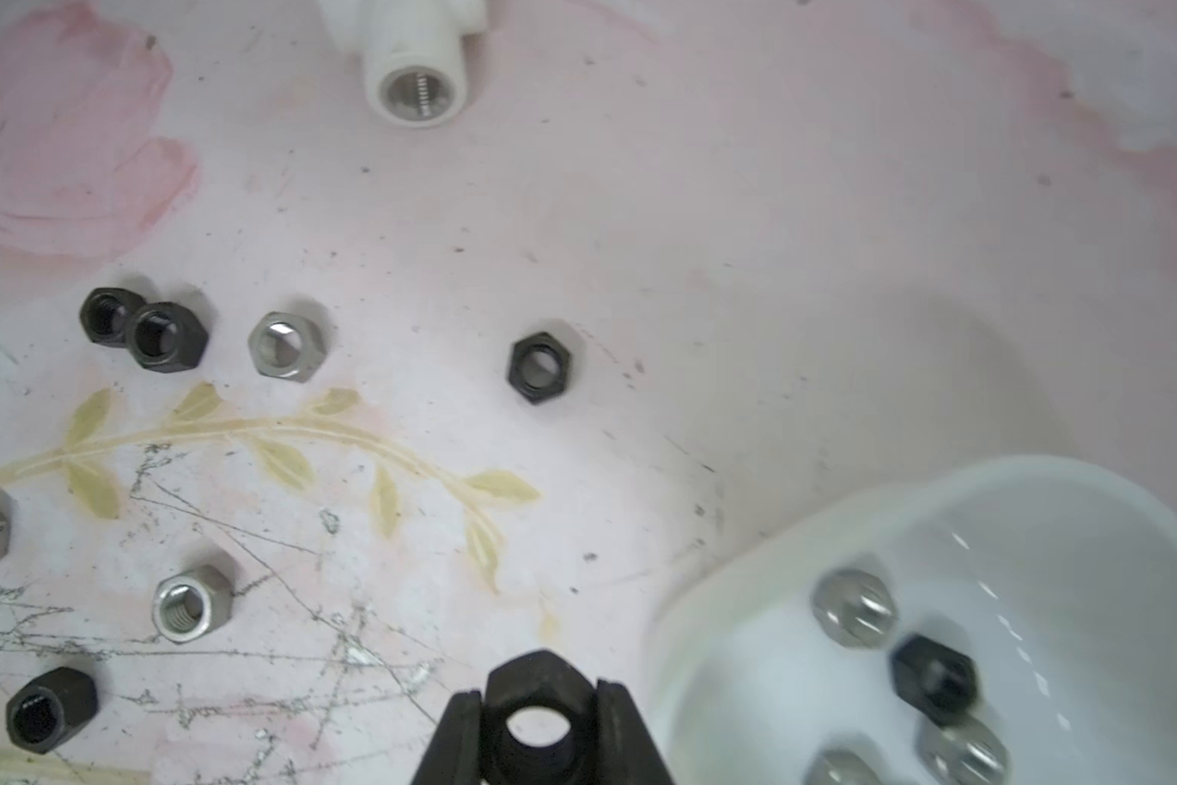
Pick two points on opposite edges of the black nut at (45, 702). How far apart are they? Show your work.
Real span ≈ 2.4 cm
Opposite edges: (30, 680), (70, 736)
Span in the image = √((70 − 30)² + (736 − 680)²) = 69 px
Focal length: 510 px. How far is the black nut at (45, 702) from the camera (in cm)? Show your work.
Distance from the camera = focal length × real span ÷ span in the image = 510 × 2.4 ÷ 69 = 17.7 cm
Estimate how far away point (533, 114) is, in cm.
22.0
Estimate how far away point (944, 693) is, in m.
0.186
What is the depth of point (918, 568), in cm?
19.8
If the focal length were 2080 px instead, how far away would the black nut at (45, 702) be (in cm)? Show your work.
Distance from the camera = focal length × real span ÷ span in the image = 2080 × 2.4 ÷ 69 = 72.3 cm
